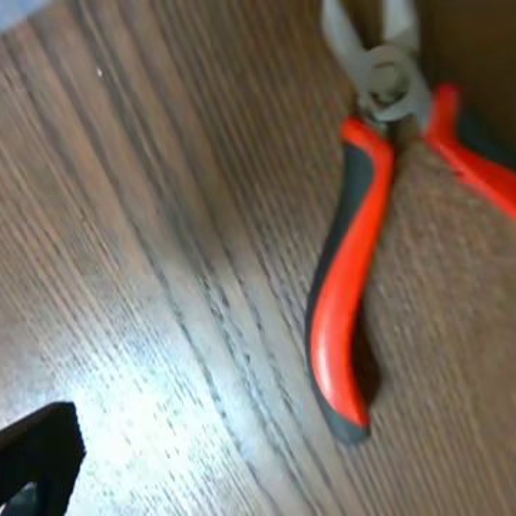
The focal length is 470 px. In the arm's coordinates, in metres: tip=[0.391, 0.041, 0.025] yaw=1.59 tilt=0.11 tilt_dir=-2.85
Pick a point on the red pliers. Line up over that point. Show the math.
Red pliers: at (393, 92)
Where the gripper would land: (301, 360)
Gap right in the image: about 0.019 m
Gap up in the image: about 0.065 m
Image right, in the arm's axes = (cos(yaw), sin(yaw)) = (cos(1.59), sin(1.59)) = (-0.019, 1.000)
Image up, in the arm's axes = (-sin(yaw), cos(yaw)) = (-1.000, -0.019)
Move = gap right * image right + gap up * image up = 0.019 * (-0.019, 1.000) + 0.065 * (-1.000, -0.019) = (-0.065, 0.018) m
Target = tip + move = (0.391, 0.041) + (-0.065, 0.018) = (0.326, 0.059) m
Distance to move = sqrt((-0.065)^2 + 0.018^2) = 0.067 m
Lined up already (within 0.02 m)? 0.067 >= 0.02, so no
